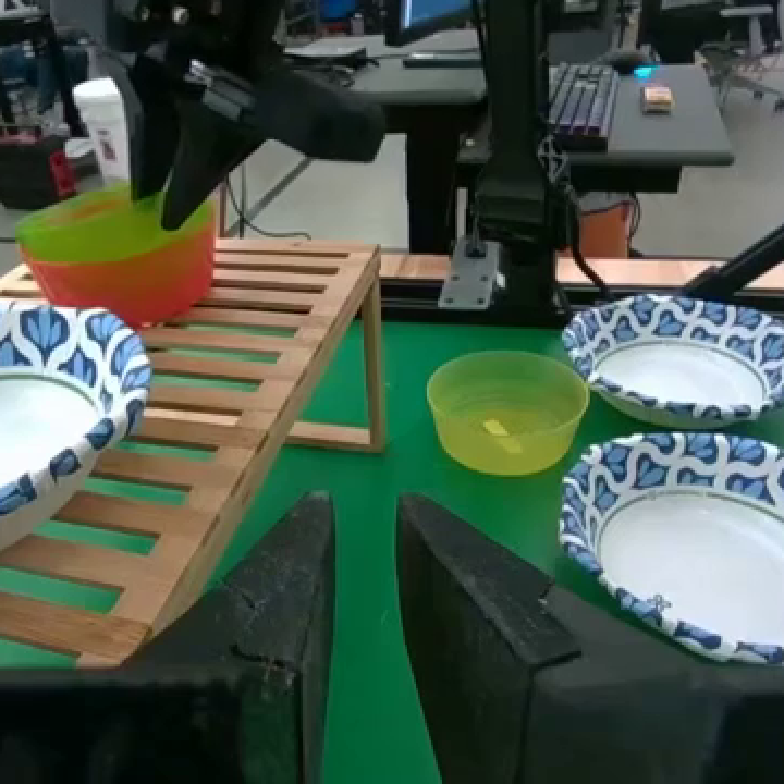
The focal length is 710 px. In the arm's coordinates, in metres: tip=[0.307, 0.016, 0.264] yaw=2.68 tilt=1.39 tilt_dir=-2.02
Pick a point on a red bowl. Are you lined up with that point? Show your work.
Red bowl: at (120, 273)
Spot straight below the gripper: below the picture
Gap right in the picture ≈ -0.110 m
Gap up in the picture ≈ 0.271 m
Picture right, in the arm's axes = (cos(yaw), sin(yaw)) = (cos(2.68), sin(2.68)) = (-0.895, 0.445)
Picture up, in the arm's axes = (-sin(yaw), cos(yaw)) = (-0.445, -0.895)
Move = gap right × picture right + gap up × picture up = -0.110 × (-0.895, 0.445) + 0.271 × (-0.445, -0.895) = (-0.022, -0.291) m
Target = tip + move = (0.307, 0.016) + (-0.022, -0.291) = (0.285, -0.275) m
Distance to move = √((-0.022)² + (-0.291)²) = 0.292 m
Lined up (within 0.02 m)? 0.292 ≥ 0.02, so no
